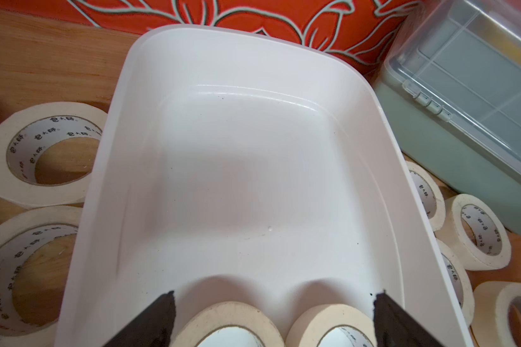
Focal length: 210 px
Where is the roll located at (50,122) left-right relative to the gripper fingers, and how far? In cm, please.
Answer: 24.2 cm to the left
Is the gap between the fingertips and the art tape located at (487,255) smaller than 30 cm?
Answer: no
From the tips of the fingers, how far forward along the approach axis is the roll located at (50,122)? In cm, please.
Answer: 17.3 cm
Self-check: in my camera frame, up or down to aim at the roll located at (50,122)?
Answer: up
